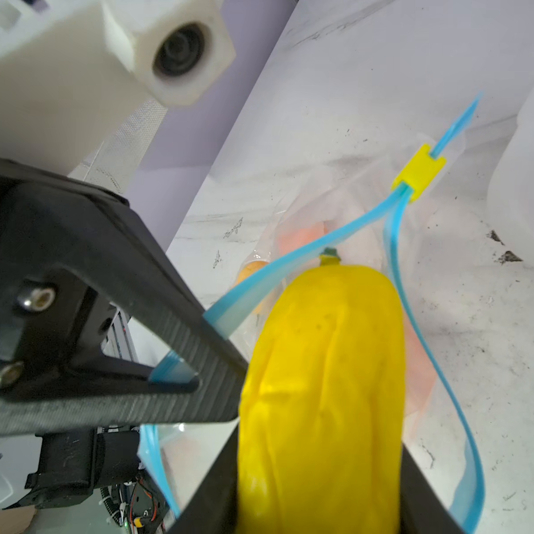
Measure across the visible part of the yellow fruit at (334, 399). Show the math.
Actual size ≈ 3.8 cm
Edges: (241, 397), (403, 402)
Apparent size = √((403 - 241)² + (402 - 397)²) = 162 px
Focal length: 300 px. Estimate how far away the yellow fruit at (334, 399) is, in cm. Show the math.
Depth = focal length · actual size / apparent size = 300 · 3.8 / 162 = 7.0 cm
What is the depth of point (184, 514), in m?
0.059
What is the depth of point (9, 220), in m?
0.075
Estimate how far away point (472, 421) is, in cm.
21.8
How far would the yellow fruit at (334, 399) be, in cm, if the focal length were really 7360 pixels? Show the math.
Depth = focal length · actual size / apparent size = 7360 · 3.8 / 162 = 172.6 cm
